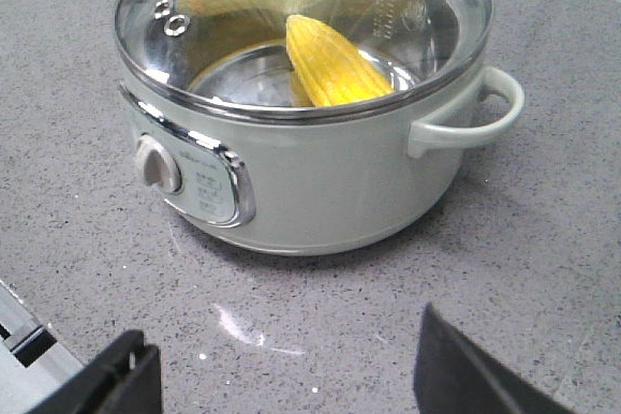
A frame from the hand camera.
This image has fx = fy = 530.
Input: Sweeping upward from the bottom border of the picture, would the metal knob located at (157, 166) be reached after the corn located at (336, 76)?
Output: no
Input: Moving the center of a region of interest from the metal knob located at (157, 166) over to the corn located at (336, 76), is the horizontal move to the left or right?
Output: right
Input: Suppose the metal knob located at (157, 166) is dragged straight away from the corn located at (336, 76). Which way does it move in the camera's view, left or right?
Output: left
